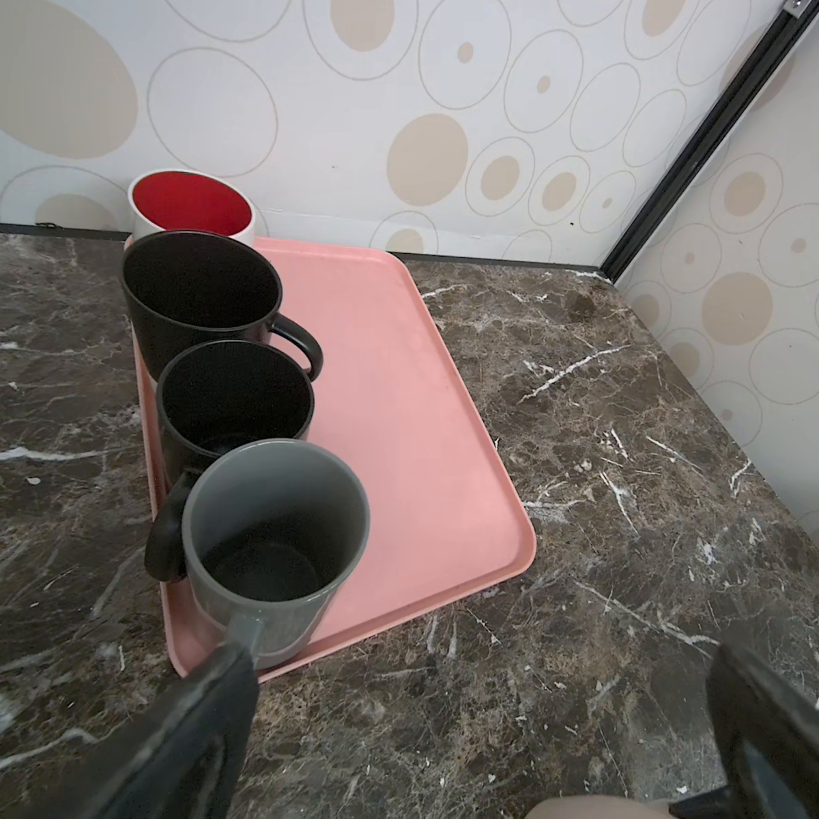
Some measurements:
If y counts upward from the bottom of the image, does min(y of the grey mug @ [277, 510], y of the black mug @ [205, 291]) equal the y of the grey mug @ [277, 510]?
Yes
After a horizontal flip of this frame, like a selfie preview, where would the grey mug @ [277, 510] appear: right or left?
Right
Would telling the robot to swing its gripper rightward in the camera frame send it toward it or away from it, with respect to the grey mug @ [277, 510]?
Away from it
